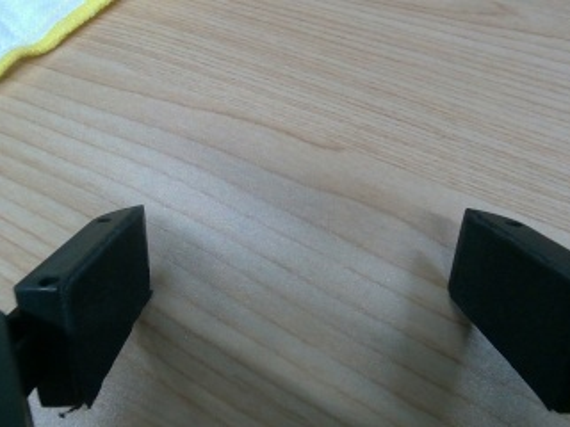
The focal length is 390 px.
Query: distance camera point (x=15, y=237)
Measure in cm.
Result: Roughly 10.4 cm.
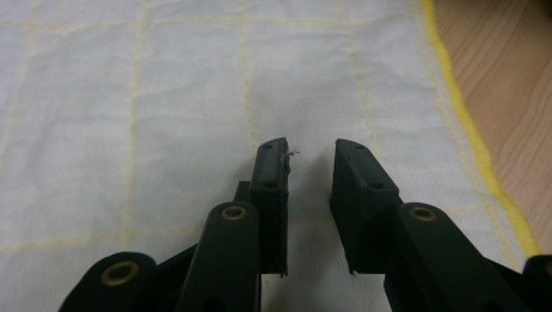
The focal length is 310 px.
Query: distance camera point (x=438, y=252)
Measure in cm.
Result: Roughly 5.8 cm.
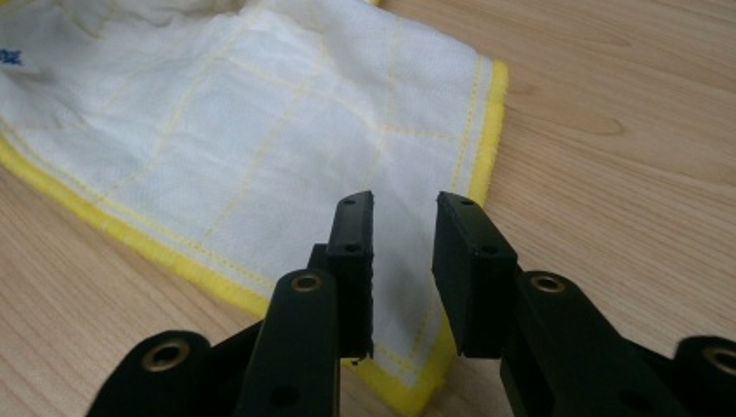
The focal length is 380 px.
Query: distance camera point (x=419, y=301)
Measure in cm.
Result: Roughly 10.4 cm.
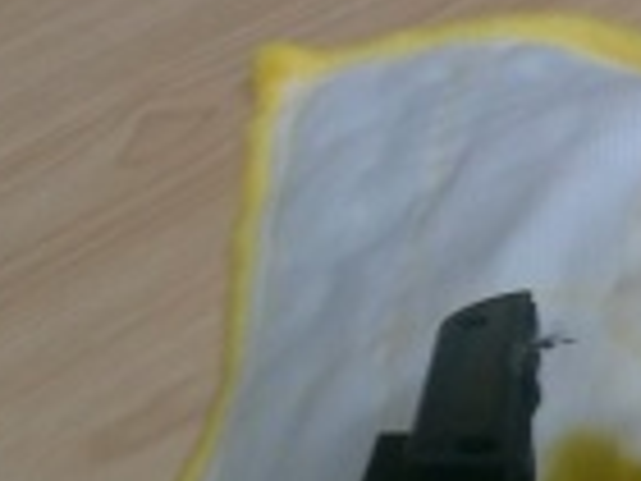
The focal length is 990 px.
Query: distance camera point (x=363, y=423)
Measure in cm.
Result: Roughly 16.0 cm.
